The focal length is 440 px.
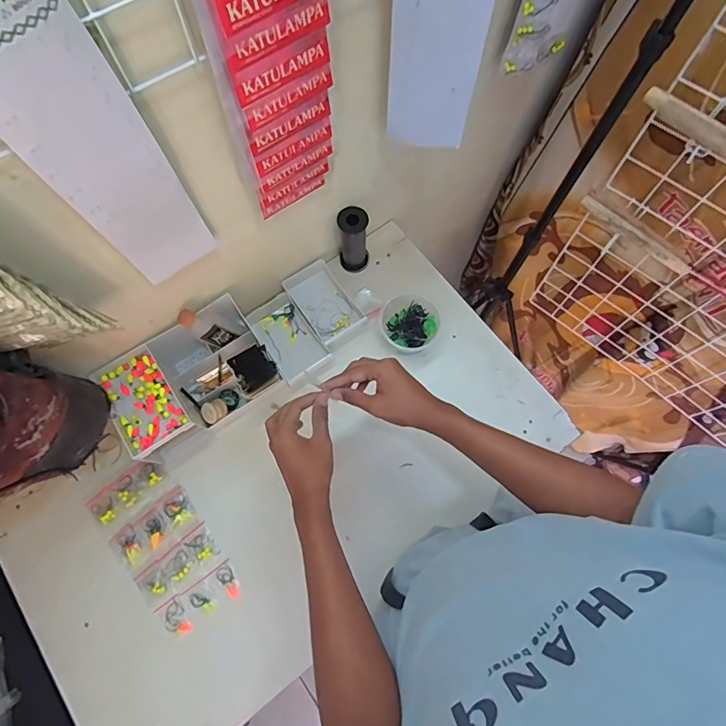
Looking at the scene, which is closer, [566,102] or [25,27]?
[25,27]

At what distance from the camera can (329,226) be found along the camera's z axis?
73.3 cm

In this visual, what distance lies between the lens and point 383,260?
800 millimetres

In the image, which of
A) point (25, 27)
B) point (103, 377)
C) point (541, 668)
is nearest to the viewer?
point (541, 668)

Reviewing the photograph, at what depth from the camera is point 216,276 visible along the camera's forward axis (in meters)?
0.670

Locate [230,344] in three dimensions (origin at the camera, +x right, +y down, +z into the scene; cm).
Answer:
(-20.9, -3.0, 69.6)

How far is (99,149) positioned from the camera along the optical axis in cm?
36.1

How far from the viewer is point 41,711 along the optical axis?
581 millimetres

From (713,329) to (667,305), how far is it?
9.2cm

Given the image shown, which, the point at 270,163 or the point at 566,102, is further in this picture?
the point at 566,102

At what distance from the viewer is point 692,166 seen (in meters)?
0.673

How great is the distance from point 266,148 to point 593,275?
67.9 centimetres

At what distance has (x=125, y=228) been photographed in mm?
445

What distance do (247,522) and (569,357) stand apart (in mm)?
893

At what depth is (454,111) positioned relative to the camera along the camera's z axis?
53.5cm

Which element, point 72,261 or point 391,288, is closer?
point 72,261

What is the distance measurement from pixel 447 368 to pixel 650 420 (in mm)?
669

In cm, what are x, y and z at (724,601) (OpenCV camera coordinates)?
(18.0, 11.9, 22.0)

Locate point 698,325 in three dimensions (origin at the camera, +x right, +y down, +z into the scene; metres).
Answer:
(0.582, -0.065, 0.769)

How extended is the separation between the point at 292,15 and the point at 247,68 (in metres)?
0.056

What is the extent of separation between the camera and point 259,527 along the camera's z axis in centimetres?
67.9

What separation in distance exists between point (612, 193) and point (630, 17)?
0.756ft

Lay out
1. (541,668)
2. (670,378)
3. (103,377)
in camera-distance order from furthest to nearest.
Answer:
(670,378) > (103,377) > (541,668)
